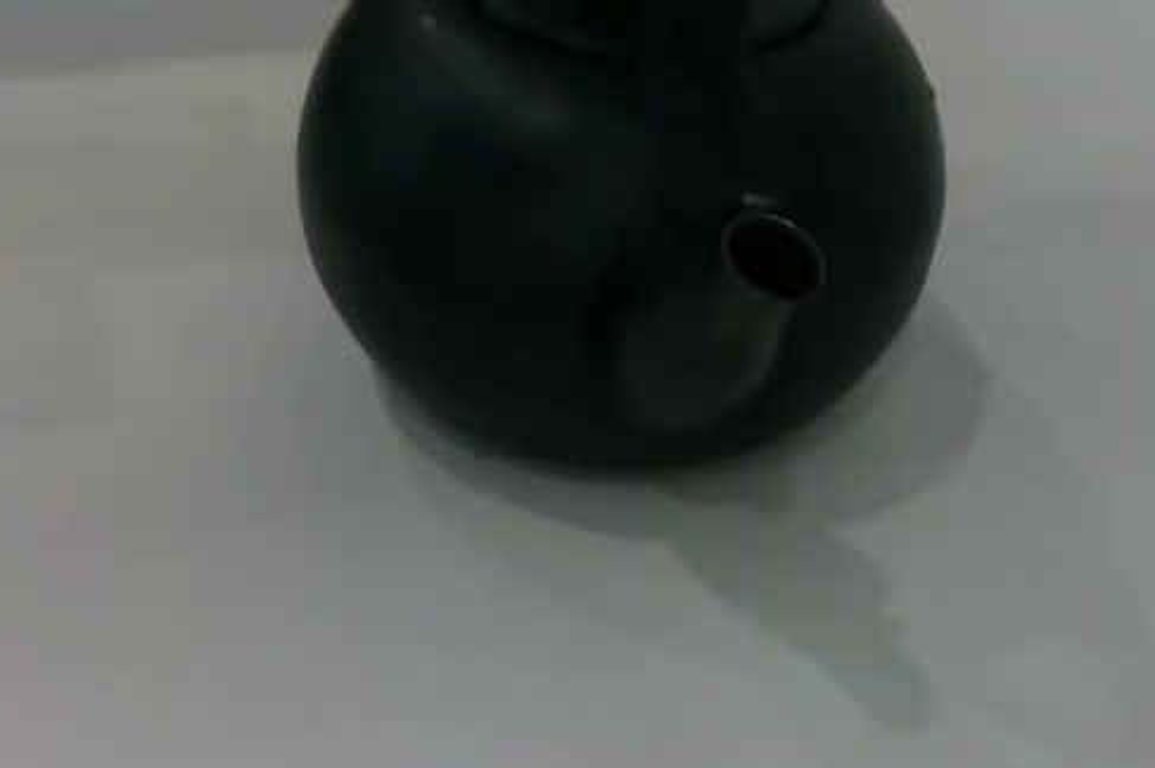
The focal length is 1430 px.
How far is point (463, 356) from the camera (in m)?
0.263
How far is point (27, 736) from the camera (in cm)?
24.4
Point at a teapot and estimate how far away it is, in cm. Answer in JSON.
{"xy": [579, 212], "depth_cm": 24.2}
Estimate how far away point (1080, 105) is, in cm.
44.0
